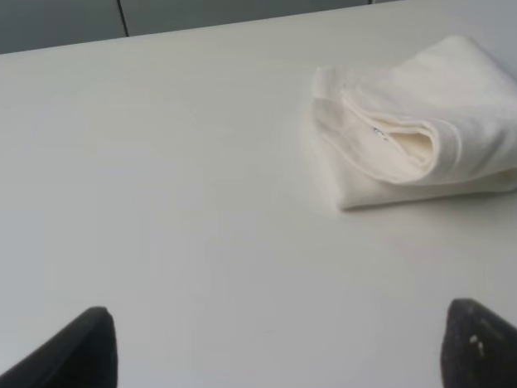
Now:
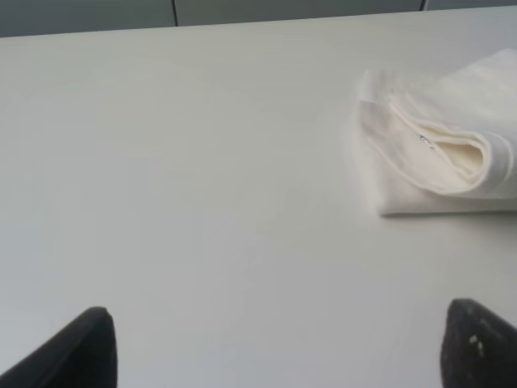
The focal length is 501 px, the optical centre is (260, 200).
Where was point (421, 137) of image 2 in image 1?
[374, 129]
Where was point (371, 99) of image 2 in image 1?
[324, 95]
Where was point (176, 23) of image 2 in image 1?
[126, 33]
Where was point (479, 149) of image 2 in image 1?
[428, 137]
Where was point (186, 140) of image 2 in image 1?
[143, 150]
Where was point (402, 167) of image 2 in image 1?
[358, 160]
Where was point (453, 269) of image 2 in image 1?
[414, 255]
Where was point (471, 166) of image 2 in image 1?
[424, 153]
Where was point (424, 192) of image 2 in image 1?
[380, 183]
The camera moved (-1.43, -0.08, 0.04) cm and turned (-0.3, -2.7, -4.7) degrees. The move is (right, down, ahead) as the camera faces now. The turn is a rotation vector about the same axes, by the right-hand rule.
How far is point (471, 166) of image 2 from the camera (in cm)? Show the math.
Same point in image 1: (424, 153)
Lens distortion: small
Without the rotation = (424, 153) rotated by (0.3, 2.7, 4.7) degrees = (454, 164)
Disparity in x = 454 − 471 = -17 px
Pixels from centre = 454 − 260 = 194 px
Depth = (focal length × move right − pixels from centre × move ahead) / disparity = (501 × (-1.43) − 194 × 0.04) / (-17) = (-716.43 − 7.76) / (-17) = -724.19 / (-17) = 42.6 cm
